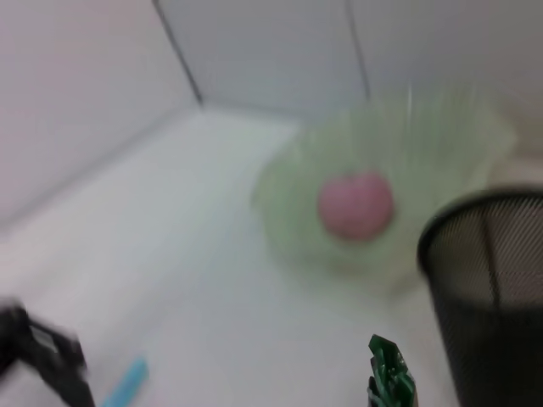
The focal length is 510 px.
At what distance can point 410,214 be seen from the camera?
43.5 cm

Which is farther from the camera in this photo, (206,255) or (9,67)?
(9,67)

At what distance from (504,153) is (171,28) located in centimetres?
56.0

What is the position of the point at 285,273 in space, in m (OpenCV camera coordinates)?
(0.007, 0.059, 0.439)

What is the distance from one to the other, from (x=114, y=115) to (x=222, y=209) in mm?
335

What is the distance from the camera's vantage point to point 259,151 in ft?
2.111

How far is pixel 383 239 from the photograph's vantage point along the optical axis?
41.7 centimetres

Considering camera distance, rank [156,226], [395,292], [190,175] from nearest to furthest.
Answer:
1. [395,292]
2. [156,226]
3. [190,175]

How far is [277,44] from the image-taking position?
2.031ft

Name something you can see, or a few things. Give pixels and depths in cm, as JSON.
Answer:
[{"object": "pen holder", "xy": [496, 288], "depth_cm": 29.8}, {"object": "fruit plate", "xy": [288, 182], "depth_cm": 47.0}]

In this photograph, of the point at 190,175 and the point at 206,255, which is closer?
the point at 206,255

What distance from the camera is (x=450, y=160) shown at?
1.491 feet

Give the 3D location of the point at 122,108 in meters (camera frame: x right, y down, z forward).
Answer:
(-0.240, -0.149, 0.804)

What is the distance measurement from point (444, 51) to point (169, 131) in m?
0.478

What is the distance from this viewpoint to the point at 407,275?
38.8cm

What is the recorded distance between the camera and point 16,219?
74.1 cm

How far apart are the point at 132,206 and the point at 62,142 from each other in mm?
203

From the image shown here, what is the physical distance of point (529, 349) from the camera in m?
0.226
